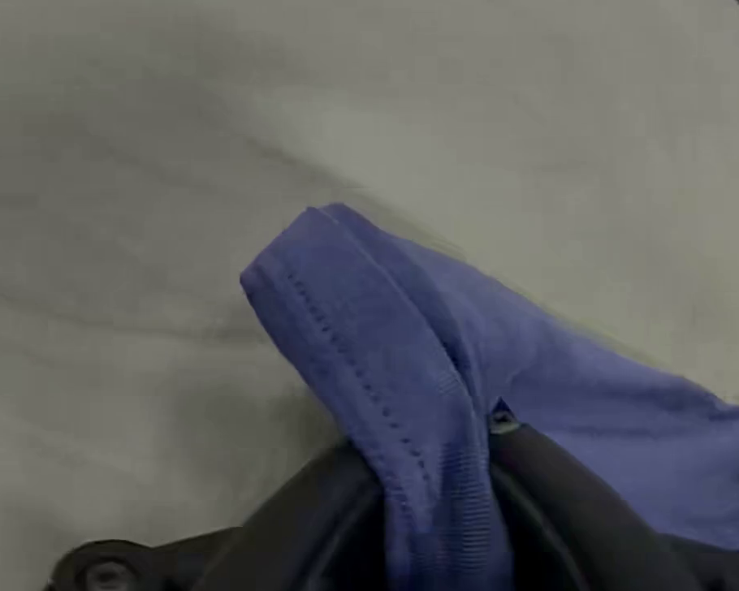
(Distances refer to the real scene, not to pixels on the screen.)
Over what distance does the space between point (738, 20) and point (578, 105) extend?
3.349 ft

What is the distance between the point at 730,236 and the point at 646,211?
0.19 metres

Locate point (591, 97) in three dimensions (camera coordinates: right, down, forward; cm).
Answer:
(16.4, -14.3, 29.1)

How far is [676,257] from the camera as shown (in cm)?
31.6

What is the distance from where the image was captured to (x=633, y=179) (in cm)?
30.2

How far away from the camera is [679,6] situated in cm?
46.7

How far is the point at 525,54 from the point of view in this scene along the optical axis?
0.864 ft

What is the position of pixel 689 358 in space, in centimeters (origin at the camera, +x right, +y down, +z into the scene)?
(24.7, 6.3, 30.7)

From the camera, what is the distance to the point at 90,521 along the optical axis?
5.72 inches

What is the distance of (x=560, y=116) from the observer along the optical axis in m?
0.27

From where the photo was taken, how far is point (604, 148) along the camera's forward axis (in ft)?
0.95

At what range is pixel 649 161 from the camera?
31.7 centimetres

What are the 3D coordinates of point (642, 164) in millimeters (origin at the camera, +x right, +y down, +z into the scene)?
(216, -97, 311)

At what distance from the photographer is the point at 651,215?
30.6cm
